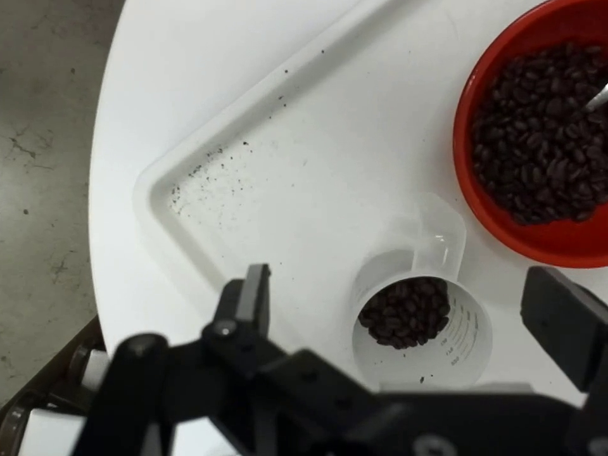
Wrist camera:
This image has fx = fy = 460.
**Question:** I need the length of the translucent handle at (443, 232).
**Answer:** I make the translucent handle at (443, 232) about 5.6cm.

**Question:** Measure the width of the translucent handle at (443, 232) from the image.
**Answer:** About 3.6cm, judging by the image.

